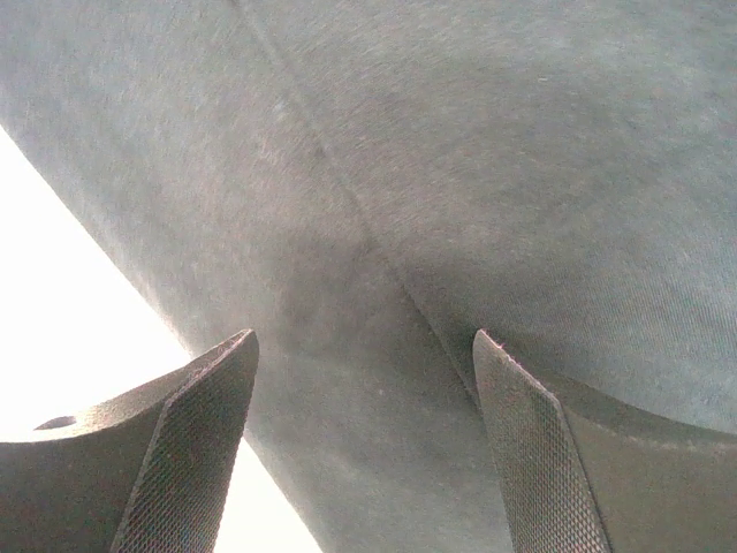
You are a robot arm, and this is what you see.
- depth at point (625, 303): 5 inches
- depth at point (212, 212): 7 inches
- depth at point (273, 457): 8 inches
